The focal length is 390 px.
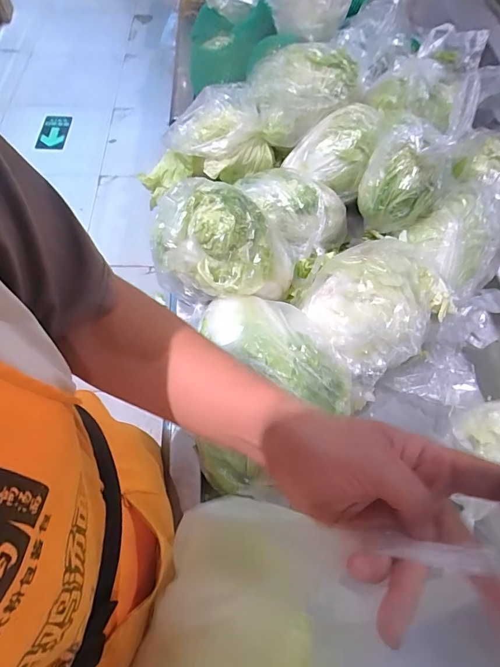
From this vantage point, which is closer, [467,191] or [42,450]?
[42,450]

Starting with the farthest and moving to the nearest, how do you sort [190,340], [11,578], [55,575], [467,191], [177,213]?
[467,191] > [177,213] > [190,340] > [55,575] > [11,578]

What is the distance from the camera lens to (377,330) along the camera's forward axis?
1.706 ft

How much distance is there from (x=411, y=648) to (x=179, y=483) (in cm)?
34.0

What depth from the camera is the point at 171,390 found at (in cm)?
27.7

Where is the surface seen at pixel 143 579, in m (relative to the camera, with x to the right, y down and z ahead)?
(-0.100, 0.231, 0.368)

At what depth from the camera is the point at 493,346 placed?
2.255 ft

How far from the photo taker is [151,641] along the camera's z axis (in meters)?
0.359

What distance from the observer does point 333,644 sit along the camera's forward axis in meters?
0.480

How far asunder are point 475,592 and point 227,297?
486 millimetres

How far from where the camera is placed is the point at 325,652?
0.477 metres

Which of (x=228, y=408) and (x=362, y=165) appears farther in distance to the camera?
(x=362, y=165)

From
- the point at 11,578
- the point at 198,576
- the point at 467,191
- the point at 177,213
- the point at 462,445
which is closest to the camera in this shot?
the point at 11,578

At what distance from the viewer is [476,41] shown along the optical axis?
1108 mm

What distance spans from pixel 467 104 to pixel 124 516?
0.717 metres

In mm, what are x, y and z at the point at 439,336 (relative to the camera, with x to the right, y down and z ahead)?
(309, 4, 641)

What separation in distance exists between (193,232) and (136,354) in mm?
327

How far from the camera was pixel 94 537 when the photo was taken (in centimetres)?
29.0

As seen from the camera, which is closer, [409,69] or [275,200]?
[275,200]

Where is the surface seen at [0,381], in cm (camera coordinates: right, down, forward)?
(-11.4, 2.2, 18.1)

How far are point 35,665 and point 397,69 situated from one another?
957 millimetres

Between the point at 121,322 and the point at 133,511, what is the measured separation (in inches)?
7.91

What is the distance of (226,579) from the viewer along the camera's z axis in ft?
1.122
